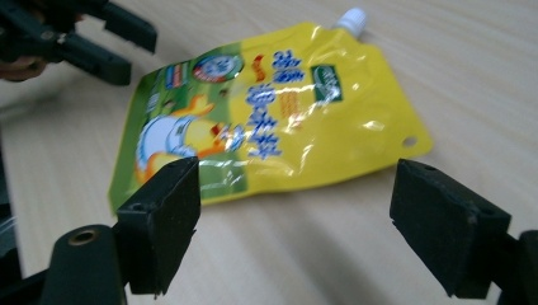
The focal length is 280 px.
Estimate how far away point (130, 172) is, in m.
0.189
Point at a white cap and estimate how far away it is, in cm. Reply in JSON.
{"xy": [352, 22], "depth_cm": 21.7}
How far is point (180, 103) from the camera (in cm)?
20.3
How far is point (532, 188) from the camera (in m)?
0.144
